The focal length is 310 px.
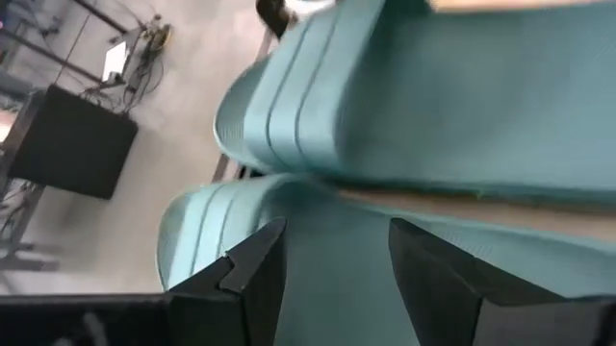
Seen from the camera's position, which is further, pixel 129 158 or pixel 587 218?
pixel 129 158

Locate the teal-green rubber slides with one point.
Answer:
[404, 106]

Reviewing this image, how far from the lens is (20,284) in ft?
7.819

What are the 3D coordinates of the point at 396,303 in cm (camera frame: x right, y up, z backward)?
(4.6, -6.9, -16.9)

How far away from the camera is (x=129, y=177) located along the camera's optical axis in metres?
2.164

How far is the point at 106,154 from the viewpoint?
2.142 metres

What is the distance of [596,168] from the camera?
0.143m

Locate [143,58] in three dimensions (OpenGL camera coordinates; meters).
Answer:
(-1.452, 1.030, -2.686)

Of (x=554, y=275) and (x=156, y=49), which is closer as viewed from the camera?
(x=554, y=275)

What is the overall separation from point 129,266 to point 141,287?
191 millimetres

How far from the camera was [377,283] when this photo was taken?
0.175 m

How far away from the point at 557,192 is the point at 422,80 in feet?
0.349

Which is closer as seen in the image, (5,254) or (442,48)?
(442,48)

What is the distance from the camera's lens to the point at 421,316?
8.2 cm

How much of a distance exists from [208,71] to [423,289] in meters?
2.306

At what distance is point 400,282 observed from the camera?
0.310ft

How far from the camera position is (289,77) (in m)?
0.176

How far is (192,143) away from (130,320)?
2.026 m
